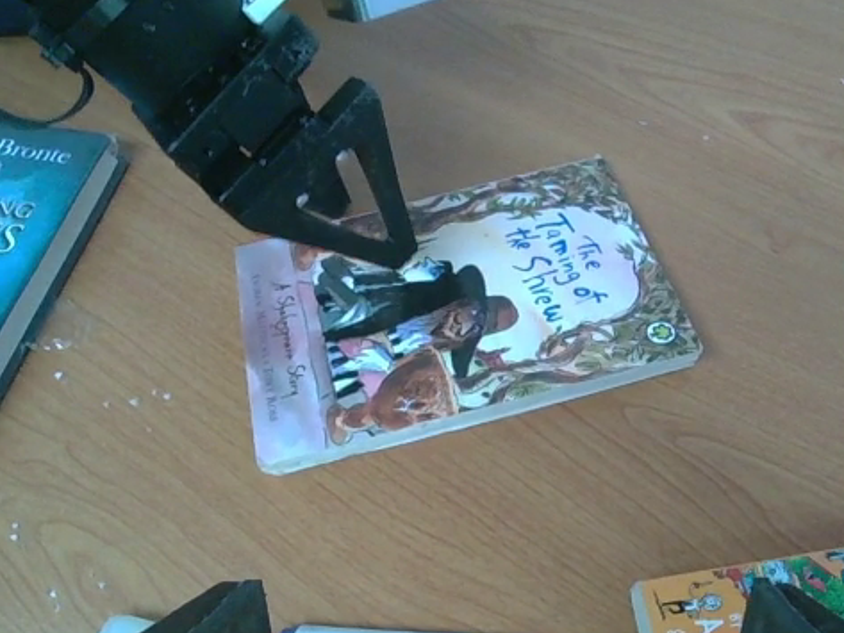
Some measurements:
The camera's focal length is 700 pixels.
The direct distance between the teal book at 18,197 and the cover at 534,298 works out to 266 mm.
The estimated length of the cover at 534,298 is 201 mm.
